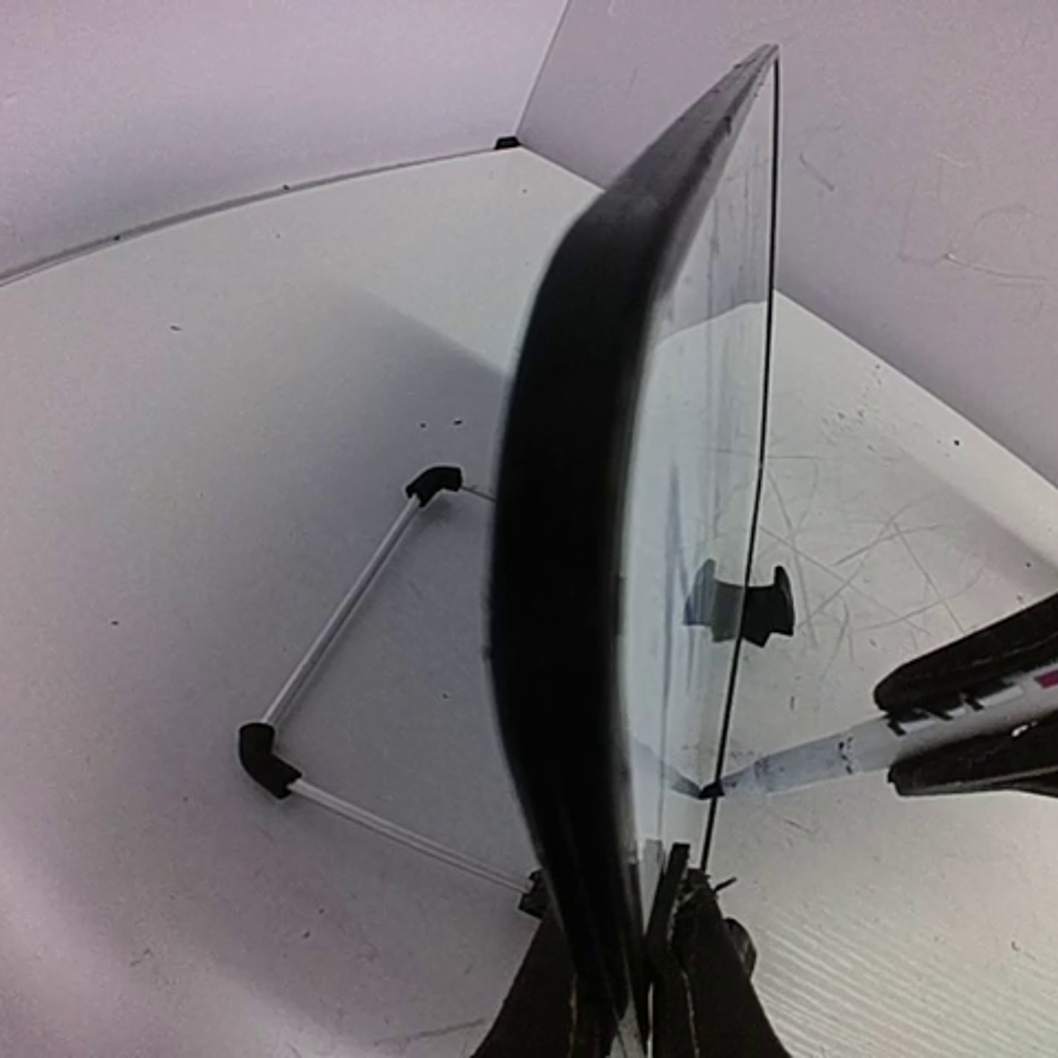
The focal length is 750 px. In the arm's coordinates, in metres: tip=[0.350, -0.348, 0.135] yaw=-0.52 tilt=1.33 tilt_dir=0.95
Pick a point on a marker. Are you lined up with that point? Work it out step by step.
Marker: at (966, 715)
Going straight down, the gripper lands at: (465, 1034)
Error right in the picture ≈ 0.056 m
Error up in the picture ≈ 0.032 m
Picture right, in the arm's axes = (cos(yaw), sin(yaw)) = (cos(-0.52), sin(-0.52)) = (0.868, -0.497)
Picture up, in the arm's axes = (-sin(yaw), cos(yaw)) = (0.497, 0.868)
Move = error right × picture right + error up × picture up = 0.056 × (0.868, -0.497) + 0.032 × (0.497, 0.868) = (0.065, 0.000) m
Goal = tip + move = (0.350, -0.348) + (0.065, 0.000) = (0.415, -0.348) m
Distance to move = √(0.065² + 0.000²) = 0.065 m
Lined up (within 0.02 m)? 0.065 ≥ 0.02, so no
